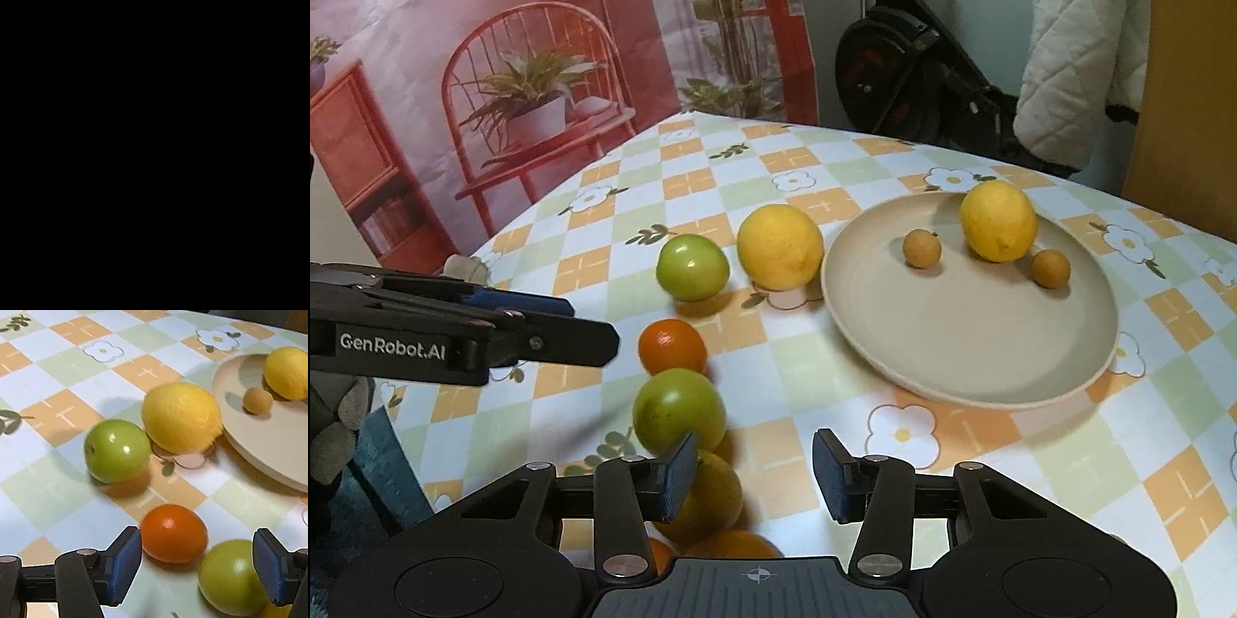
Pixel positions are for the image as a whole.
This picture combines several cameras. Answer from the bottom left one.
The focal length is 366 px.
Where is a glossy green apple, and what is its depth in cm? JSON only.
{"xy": [117, 450], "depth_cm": 23.5}
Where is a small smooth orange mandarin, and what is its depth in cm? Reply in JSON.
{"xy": [174, 533], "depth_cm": 20.9}
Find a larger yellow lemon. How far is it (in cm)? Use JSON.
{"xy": [181, 416], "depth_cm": 26.2}
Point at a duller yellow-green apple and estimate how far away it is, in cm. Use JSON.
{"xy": [228, 577], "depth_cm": 19.1}
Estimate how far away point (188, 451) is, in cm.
27.6
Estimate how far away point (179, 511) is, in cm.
22.0
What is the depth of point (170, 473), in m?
0.28
